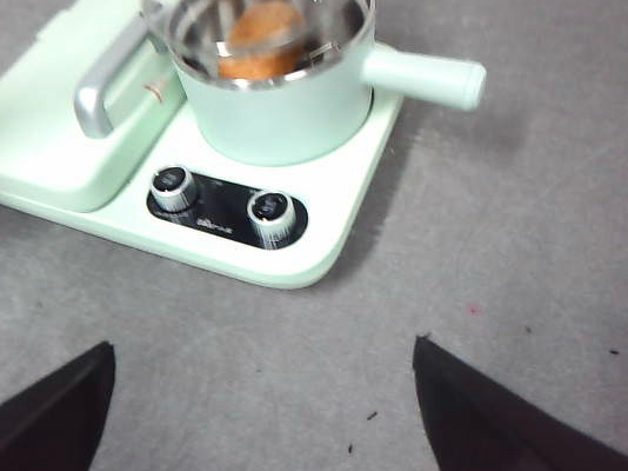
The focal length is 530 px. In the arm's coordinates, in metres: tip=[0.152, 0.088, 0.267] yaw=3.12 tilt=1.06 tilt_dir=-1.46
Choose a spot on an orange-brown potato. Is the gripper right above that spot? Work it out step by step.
Orange-brown potato: pixel (259, 31)
Going straight down, the gripper lands: below the image
Gap right in the image ≈ -0.028 m
Gap up in the image ≈ 0.301 m
Image right, in the arm's axes = (cos(yaw), sin(yaw)) = (cos(3.12), sin(3.12)) = (-1.000, 0.022)
Image up, in the arm's axes = (-sin(yaw), cos(yaw)) = (-0.022, -1.000)
Move = gap right × image right + gap up × image up = -0.028 × (-1.000, 0.022) + 0.301 × (-0.022, -1.000) = (0.021, -0.302) m
Target = tip + move = (0.152, 0.088) + (0.021, -0.302) = (0.173, -0.214) m
Distance to move = √(0.021² + (-0.302)²) = 0.303 m
Lined up (within 0.02 m)? 0.303 ≥ 0.02, so no
